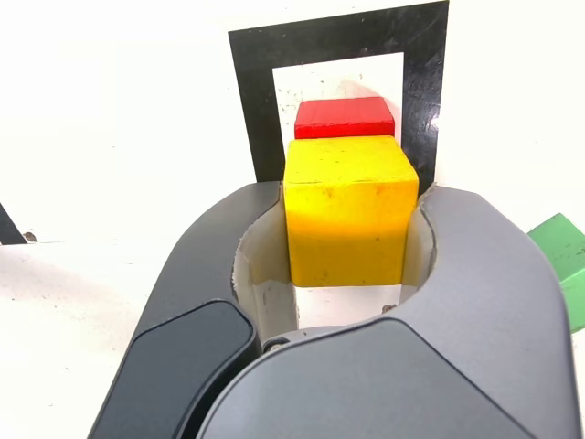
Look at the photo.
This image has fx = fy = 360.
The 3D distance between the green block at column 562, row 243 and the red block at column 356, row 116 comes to 5.3 inches.
